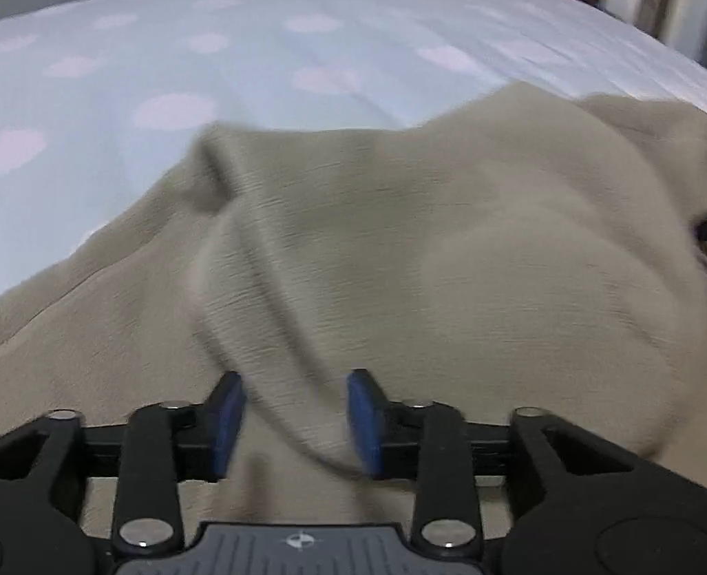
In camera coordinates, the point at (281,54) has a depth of 49 centimeters.
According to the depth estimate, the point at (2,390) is 17 centimeters from the camera.
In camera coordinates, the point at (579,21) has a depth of 76 centimeters.
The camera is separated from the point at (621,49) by 67 centimeters.
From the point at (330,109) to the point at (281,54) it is 14 centimeters.
